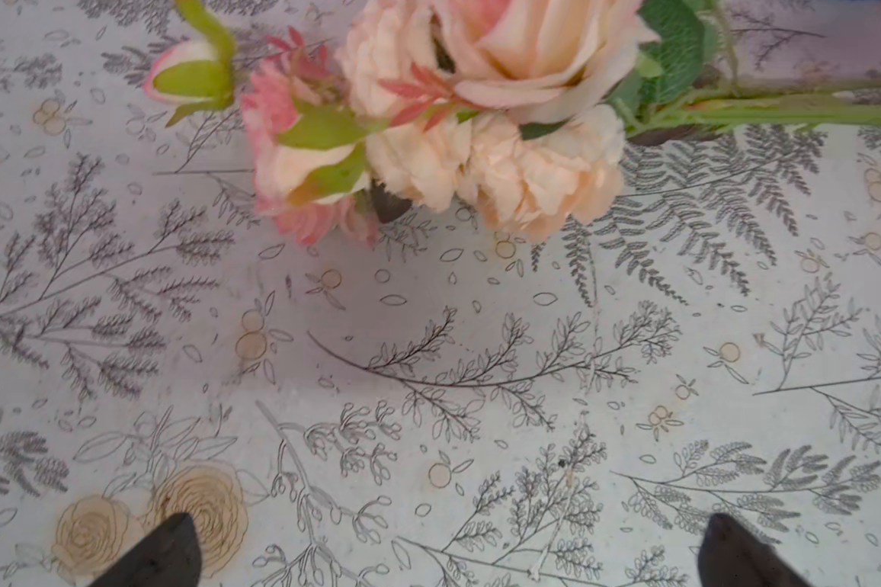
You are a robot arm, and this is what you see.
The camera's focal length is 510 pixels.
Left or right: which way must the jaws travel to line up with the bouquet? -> right
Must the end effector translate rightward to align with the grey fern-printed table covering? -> yes
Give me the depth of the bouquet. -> about 14.5 centimeters
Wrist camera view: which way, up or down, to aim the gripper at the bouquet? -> up
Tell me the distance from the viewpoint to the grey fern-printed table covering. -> about 21.9 centimeters
